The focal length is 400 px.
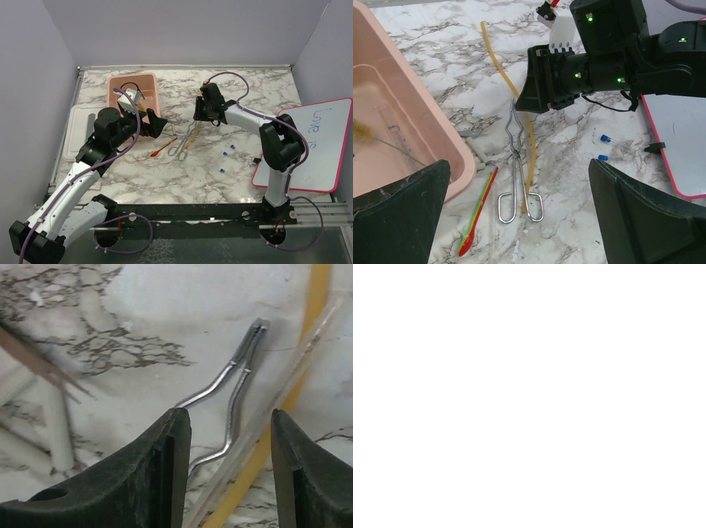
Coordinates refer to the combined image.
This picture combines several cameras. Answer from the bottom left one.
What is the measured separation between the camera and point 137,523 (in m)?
0.083

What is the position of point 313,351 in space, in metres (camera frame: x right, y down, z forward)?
(0.060, -0.019, 0.168)

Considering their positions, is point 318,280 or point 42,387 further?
point 42,387

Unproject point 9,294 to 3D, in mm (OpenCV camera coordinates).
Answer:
(-89, -55, 230)

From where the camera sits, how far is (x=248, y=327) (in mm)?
178

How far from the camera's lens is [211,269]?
7.01 inches

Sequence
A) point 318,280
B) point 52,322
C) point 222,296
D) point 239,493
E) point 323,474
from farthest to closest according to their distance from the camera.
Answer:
point 52,322, point 239,493, point 222,296, point 318,280, point 323,474

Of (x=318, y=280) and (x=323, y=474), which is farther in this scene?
(x=318, y=280)

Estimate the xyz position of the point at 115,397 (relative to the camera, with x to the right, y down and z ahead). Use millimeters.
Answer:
(-31, 0, 218)

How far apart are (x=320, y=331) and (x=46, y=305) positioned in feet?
0.469

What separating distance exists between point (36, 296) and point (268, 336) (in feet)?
0.416

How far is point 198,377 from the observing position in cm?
19.5

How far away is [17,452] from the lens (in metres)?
0.256

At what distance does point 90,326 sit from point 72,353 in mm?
19

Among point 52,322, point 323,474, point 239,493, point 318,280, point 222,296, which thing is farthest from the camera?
point 52,322

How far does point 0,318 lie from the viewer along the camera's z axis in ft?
0.777

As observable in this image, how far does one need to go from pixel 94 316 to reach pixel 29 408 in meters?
0.071

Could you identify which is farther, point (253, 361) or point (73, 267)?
point (73, 267)

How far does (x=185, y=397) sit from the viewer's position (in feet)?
0.659

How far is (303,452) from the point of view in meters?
0.095

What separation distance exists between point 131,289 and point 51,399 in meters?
0.078

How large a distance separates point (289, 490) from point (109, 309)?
0.146 metres

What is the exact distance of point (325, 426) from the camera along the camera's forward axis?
6.89 inches
